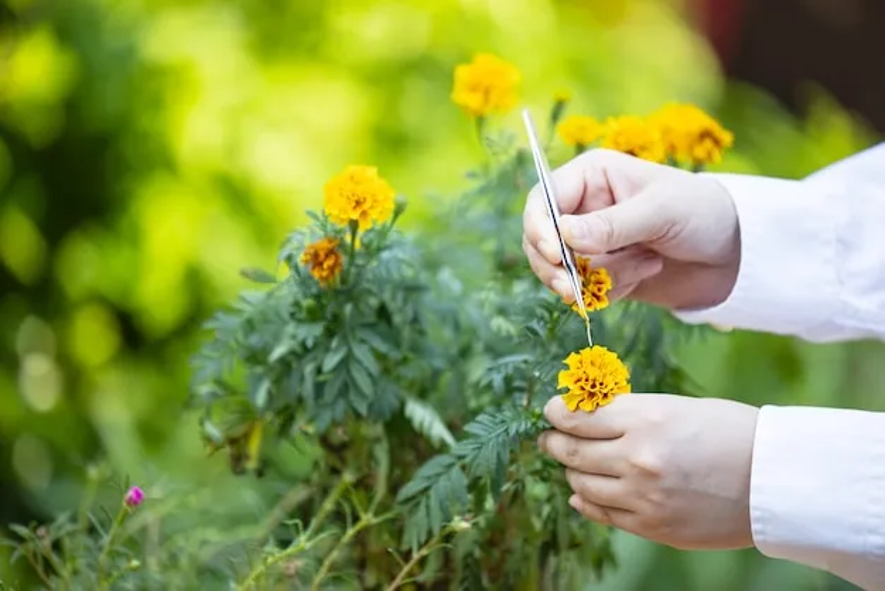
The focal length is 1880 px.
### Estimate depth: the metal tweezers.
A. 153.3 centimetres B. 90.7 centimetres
B

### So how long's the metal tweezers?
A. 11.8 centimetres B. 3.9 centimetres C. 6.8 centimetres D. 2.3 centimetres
A

